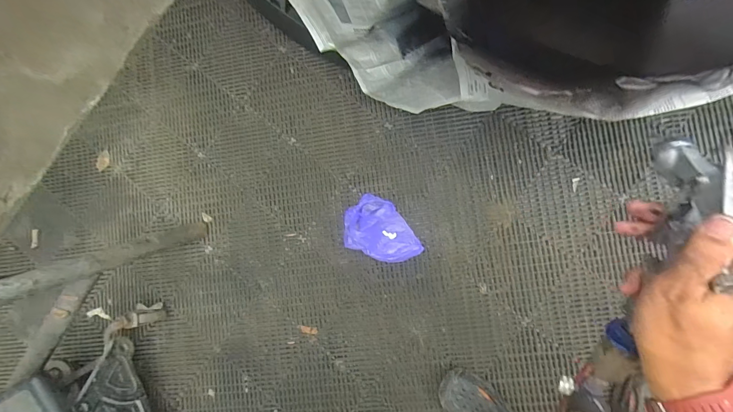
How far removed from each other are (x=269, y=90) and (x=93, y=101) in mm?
547

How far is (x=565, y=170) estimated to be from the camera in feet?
3.087

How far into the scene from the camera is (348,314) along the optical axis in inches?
39.10

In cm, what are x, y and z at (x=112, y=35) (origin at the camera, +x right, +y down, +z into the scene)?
(-79.3, -53.3, 112.1)

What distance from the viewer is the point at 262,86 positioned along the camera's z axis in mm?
1060

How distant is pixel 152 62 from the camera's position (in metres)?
1.100

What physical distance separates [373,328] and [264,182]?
1.697 feet

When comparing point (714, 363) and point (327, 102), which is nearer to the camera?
point (714, 363)

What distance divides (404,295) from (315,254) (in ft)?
0.900

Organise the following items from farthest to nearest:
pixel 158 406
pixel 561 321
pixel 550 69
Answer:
pixel 158 406, pixel 561 321, pixel 550 69

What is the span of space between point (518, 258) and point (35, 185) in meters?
1.460

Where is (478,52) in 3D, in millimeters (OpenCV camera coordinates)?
(164, -224, 523)

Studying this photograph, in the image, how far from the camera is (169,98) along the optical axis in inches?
42.93

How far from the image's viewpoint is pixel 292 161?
103.6cm

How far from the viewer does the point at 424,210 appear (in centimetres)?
98.1

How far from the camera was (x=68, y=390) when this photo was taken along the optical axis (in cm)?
93.2

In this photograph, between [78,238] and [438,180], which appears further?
[78,238]

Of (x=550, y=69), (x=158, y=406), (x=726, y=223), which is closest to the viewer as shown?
(x=726, y=223)

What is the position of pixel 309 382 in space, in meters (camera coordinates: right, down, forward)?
(-0.158, 0.485, 0.986)

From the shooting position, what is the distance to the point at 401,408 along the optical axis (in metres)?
0.944

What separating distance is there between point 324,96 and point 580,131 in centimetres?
70.0

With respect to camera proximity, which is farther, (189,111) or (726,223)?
(189,111)

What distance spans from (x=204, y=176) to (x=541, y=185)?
950mm
